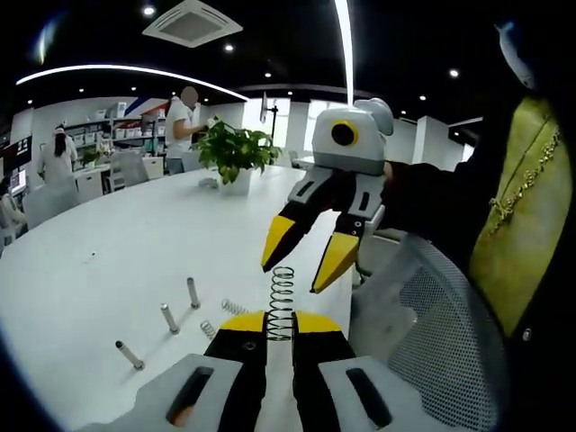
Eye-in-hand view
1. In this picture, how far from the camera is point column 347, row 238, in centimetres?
The depth is 13.8 cm.
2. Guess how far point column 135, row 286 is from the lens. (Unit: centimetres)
It's 26.8 cm away.
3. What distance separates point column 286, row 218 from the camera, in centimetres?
Roughly 16.8 cm from the viewpoint.
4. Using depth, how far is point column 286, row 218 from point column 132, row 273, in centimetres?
Just about 35.9 cm.
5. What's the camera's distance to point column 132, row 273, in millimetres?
296 mm or so.
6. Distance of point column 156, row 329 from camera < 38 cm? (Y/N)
Y
